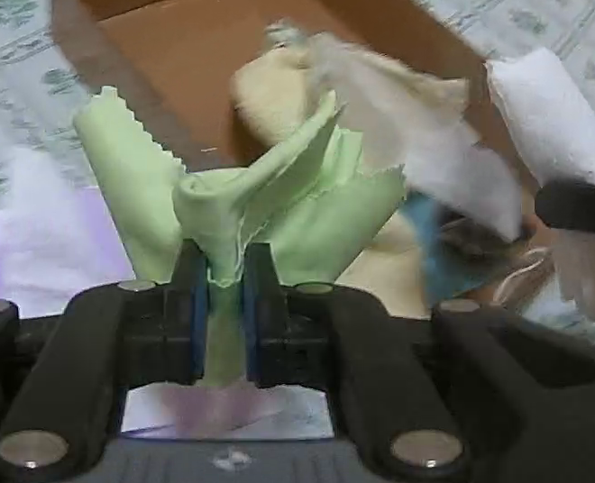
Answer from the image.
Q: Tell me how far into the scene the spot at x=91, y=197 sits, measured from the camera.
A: Roughly 11.7 inches from the viewpoint.
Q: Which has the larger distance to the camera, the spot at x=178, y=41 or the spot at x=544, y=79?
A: The spot at x=178, y=41 is farther.
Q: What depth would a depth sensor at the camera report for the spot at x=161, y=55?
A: It's about 17.5 inches away.
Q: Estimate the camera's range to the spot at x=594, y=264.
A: About 9.8 inches from the camera.
